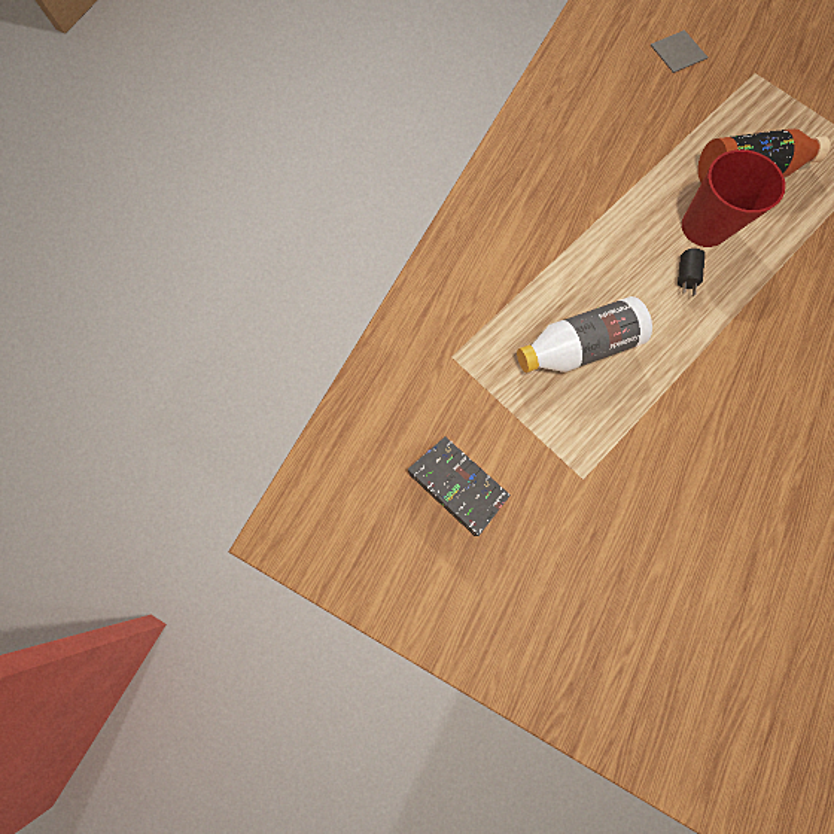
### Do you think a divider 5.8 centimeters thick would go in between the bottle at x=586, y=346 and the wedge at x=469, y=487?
yes

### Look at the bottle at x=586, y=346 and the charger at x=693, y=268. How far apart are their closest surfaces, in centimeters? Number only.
8.2

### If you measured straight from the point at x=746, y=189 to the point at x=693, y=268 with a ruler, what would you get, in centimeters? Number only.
12.3

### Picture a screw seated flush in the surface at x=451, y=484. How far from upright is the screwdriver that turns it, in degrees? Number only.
36

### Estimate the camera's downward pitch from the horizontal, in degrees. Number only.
75

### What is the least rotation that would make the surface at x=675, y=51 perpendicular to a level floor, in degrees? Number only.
90

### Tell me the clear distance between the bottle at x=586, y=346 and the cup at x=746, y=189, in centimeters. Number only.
14.3

